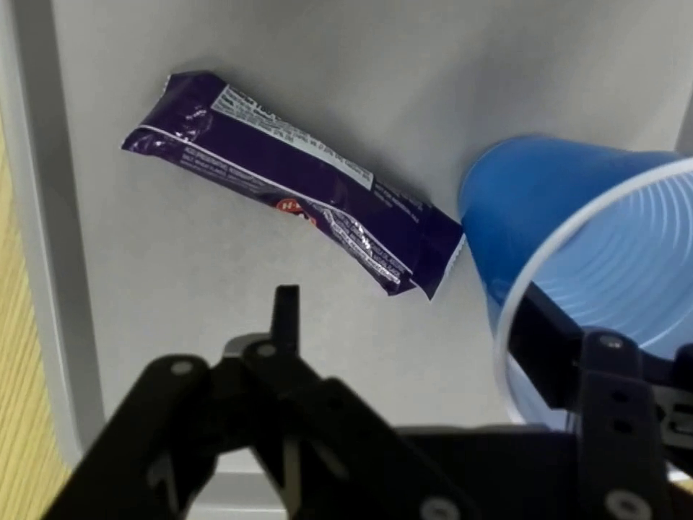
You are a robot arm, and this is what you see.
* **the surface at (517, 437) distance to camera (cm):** 9.4
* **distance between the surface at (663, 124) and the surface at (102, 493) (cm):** 25.4
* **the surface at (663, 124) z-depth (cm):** 23.8
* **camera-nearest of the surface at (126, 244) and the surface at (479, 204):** surface at (479, 204)
